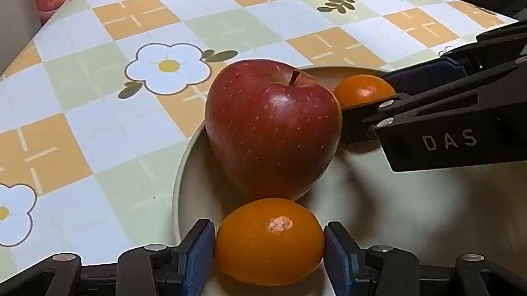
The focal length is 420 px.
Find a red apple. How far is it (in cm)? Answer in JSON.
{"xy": [272, 121], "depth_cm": 15.9}
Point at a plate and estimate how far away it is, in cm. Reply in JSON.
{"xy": [495, 211], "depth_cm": 21.0}
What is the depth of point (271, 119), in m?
0.159
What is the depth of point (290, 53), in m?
0.298
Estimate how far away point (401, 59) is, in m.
0.316
